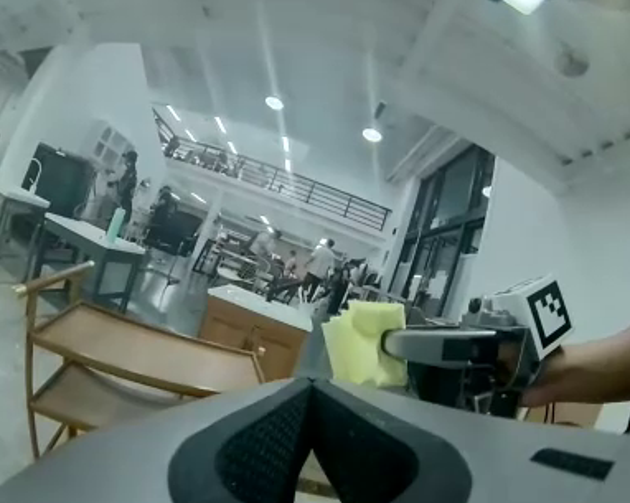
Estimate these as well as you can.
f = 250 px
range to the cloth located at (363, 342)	0.218 metres.
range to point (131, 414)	0.569 metres.
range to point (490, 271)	2.680 metres.
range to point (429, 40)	1.379 metres.
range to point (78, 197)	2.108 metres.
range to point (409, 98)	1.799 metres.
